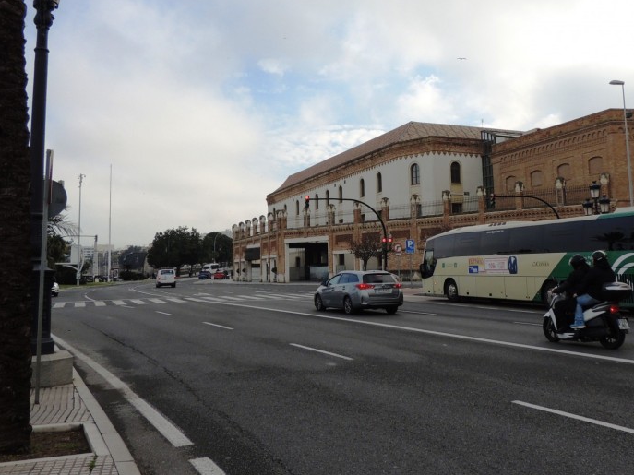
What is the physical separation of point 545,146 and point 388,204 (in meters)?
14.5

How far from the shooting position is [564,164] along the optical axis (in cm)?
4606

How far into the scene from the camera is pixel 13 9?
556 cm

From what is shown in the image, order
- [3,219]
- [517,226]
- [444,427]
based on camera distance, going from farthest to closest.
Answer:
[517,226], [444,427], [3,219]

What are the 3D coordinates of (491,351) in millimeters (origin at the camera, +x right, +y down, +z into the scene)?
(3227, 2102, 11633)

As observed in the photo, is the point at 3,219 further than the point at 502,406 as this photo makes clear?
No

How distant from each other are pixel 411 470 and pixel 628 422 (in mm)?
2711

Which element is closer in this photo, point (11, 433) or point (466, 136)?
point (11, 433)

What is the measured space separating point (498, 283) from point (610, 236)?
5.79m

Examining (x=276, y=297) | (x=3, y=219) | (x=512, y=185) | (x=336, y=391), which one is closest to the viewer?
(x=3, y=219)

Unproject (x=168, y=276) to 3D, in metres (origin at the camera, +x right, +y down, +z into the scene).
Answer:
(-14.57, 3.74, 62.07)

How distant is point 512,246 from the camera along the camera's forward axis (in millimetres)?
23780

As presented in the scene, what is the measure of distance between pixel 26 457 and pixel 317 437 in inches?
101

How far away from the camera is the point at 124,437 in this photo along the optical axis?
656 centimetres

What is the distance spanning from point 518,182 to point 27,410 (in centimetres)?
4235

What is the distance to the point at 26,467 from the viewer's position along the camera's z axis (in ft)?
16.8

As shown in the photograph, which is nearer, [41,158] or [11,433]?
[11,433]

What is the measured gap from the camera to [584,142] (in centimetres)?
4401

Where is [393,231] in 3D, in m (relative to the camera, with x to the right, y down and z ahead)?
(6.64, -0.51, 53.89)

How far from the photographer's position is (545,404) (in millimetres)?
7310

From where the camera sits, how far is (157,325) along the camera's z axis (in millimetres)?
19223

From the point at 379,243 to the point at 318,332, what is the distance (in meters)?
37.6

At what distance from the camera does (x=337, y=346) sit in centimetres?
1299
